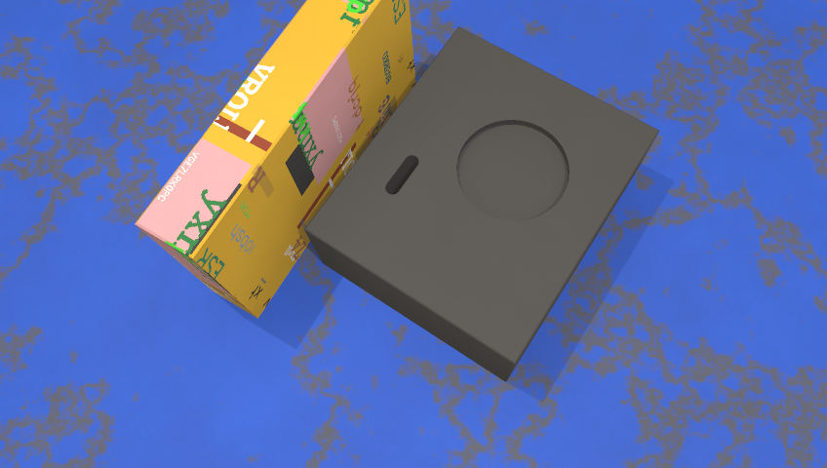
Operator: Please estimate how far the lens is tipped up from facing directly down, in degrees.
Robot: 21°
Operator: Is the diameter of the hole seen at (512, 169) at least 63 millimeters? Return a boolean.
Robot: false
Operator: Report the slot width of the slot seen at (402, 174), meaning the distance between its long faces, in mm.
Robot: 6 millimeters
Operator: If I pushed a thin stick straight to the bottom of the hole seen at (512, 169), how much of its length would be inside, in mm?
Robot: 4 millimeters
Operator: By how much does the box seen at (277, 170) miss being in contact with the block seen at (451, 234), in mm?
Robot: 10 millimeters
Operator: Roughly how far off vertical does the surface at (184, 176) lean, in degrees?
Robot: 90°
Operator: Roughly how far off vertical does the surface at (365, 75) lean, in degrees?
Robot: 0°
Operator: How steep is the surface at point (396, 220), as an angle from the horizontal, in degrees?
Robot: 0°
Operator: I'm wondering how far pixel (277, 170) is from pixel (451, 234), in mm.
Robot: 66 millimeters
